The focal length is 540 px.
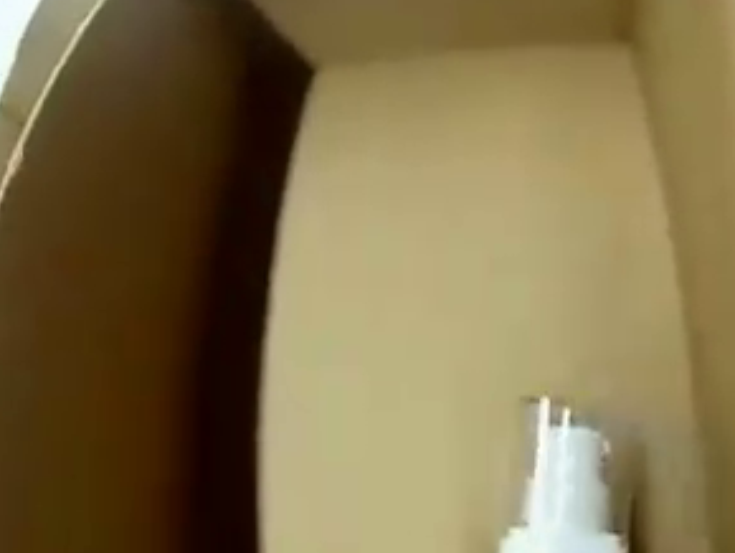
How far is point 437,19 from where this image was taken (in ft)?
0.598

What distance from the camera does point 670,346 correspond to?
0.130m

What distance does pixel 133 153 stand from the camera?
140 millimetres

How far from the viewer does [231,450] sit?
0.154 meters

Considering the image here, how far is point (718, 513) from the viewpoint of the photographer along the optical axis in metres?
0.103

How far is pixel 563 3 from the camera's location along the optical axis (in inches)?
6.55

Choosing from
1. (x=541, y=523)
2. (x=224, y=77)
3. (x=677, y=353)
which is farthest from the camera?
(x=224, y=77)

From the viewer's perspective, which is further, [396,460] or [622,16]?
[622,16]

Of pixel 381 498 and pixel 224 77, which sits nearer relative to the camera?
pixel 381 498

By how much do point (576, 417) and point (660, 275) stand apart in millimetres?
50

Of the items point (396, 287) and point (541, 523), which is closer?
point (541, 523)

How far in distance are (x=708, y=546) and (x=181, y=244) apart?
0.174 meters

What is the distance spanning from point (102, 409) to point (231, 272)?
70 mm

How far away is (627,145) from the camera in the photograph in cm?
16.0

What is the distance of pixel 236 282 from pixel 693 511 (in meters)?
0.155

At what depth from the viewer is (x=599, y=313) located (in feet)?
0.460

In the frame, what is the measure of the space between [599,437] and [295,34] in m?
0.176

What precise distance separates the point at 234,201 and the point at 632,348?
0.141 meters

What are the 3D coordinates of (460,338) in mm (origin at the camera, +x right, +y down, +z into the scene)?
(26, 18, 149)

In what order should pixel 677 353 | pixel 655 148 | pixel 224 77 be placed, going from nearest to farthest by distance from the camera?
1. pixel 677 353
2. pixel 655 148
3. pixel 224 77

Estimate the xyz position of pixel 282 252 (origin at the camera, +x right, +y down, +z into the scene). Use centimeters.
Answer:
(-2.9, -0.8, 17.7)

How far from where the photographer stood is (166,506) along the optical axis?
13.3 centimetres

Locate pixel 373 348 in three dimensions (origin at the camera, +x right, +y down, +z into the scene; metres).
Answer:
(0.002, 0.021, 0.154)
